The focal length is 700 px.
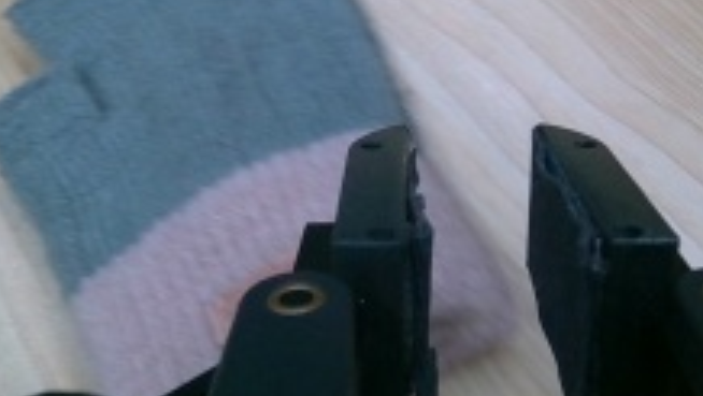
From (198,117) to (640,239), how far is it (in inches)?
5.81

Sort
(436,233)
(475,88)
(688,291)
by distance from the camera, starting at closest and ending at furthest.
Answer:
(688,291), (436,233), (475,88)

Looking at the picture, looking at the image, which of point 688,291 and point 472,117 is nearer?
point 688,291

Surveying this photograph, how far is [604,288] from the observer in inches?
2.84

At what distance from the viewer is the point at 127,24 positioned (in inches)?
8.24

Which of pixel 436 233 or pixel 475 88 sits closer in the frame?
pixel 436 233

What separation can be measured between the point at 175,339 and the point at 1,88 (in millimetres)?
96

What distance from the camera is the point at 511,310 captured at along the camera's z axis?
0.560 feet

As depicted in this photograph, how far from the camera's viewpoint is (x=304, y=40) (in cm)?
20.4

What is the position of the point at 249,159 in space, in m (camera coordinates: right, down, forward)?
(-0.027, -0.011, 0.193)

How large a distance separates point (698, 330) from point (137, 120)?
166 millimetres

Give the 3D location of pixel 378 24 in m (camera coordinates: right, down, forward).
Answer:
(0.009, -0.053, 0.211)

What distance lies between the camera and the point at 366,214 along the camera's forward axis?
0.264 ft

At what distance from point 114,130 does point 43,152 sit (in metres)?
0.019

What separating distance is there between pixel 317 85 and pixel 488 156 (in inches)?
2.05

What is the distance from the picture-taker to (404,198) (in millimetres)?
85

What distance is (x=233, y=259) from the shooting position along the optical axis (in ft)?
0.612

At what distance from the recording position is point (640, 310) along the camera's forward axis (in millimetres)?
72

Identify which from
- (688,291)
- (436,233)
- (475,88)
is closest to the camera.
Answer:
(688,291)

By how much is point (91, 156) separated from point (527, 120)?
0.392 feet

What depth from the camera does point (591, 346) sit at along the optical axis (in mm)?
74

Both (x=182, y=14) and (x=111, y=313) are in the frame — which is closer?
(x=111, y=313)

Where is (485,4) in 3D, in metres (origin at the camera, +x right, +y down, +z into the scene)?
(0.041, -0.060, 0.210)
